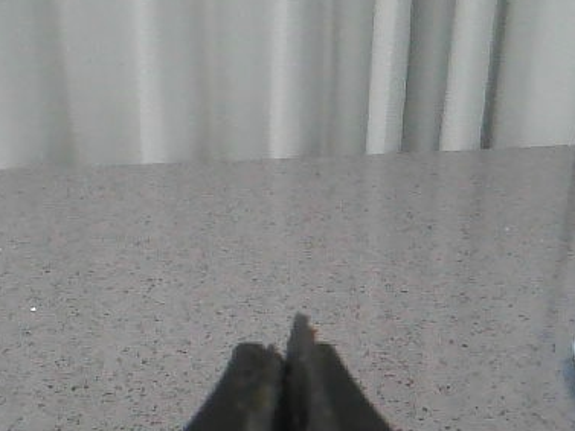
How far does the spot at pixel <383, 401> lie from the point of view of this shot, in centimetres? Tell me briefly. Answer: Around 42 cm.
Which has the lower depth value, the spot at pixel <421, 267> or the spot at pixel <313, 14>? Answer in a sentence. Answer: Pretty sure it's the spot at pixel <421, 267>.
Camera distance of the spot at pixel <215, 288>, in centimetres? Answer in a sentence. Answer: It's 54 cm away.
Where along the depth axis is the spot at pixel <31, 2>, counting from the camera, in centimetres? Tell me briefly. Answer: 71 cm or so.
Please identify which of the spot at pixel <176, 375> and the spot at pixel <235, 389> is nearest the camera. Tell me briefly. Answer: The spot at pixel <235, 389>, I think.
How much is the distance from the spot at pixel <421, 267> to the spot at pixel <31, 2>, in centimetres? Answer in a sentence. Answer: They're about 44 cm apart.
